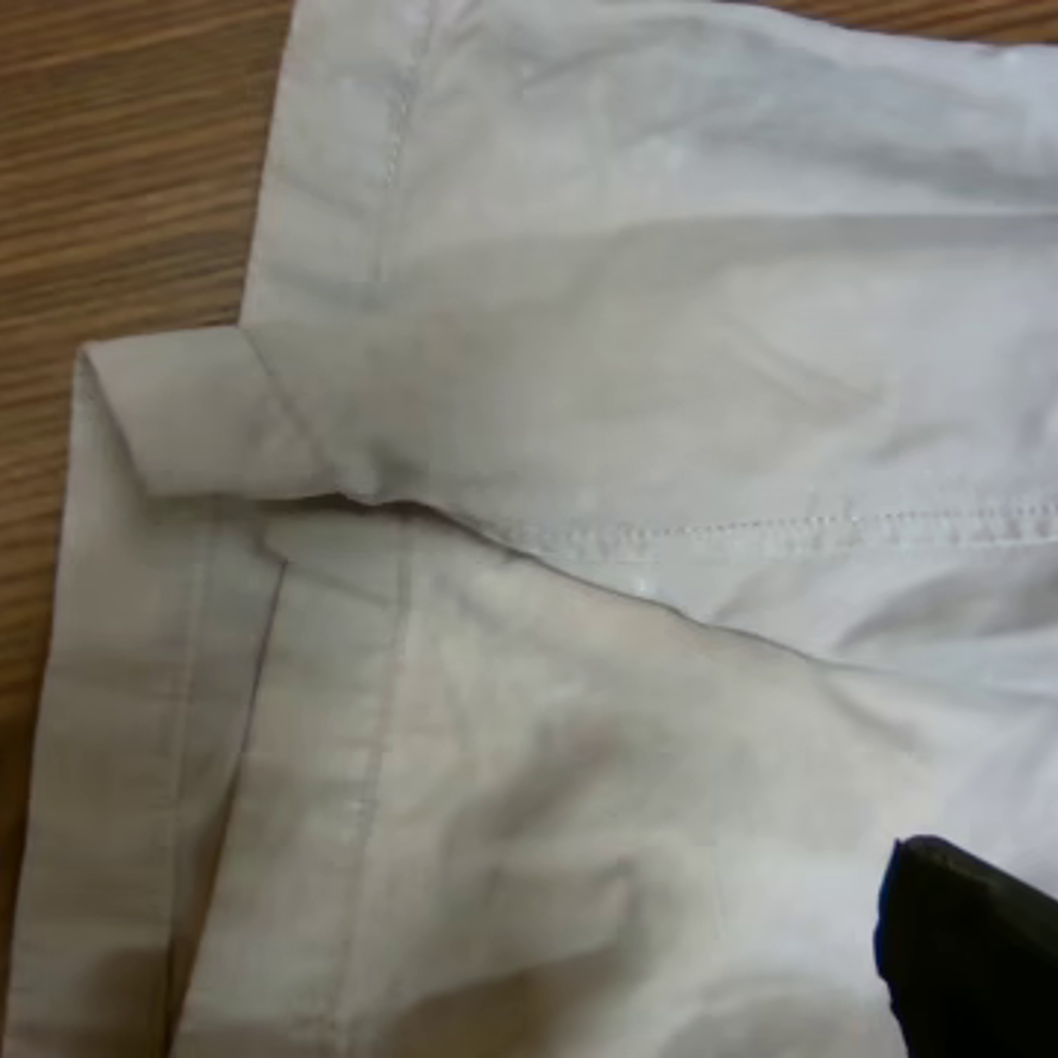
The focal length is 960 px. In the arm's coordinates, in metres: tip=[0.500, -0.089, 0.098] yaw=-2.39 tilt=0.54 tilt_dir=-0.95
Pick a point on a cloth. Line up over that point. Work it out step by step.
Cloth: at (824, 336)
Spot straight below the gripper: (390, 732)
Error right in the picture ≈ 0.095 m
Error up in the picture ≈ 0.086 m
Picture right, in the arm's axes = (cos(yaw), sin(yaw)) = (cos(-2.39), sin(-2.39)) = (-0.731, -0.683)
Picture up, in the arm's axes = (-sin(yaw), cos(yaw)) = (0.683, -0.731)
Move = error right × picture right + error up × picture up = 0.095 × (-0.731, -0.683) + 0.086 × (0.683, -0.731) = (-0.011, -0.128) m
New position = tip + move = (0.500, -0.089) + (-0.011, -0.128) = (0.489, -0.217) m
Length of the move = √((-0.011)² + (-0.128)²) = 0.128 m
Lined up to begin with (within 0.02 m)? 0.128 ≥ 0.02, so no
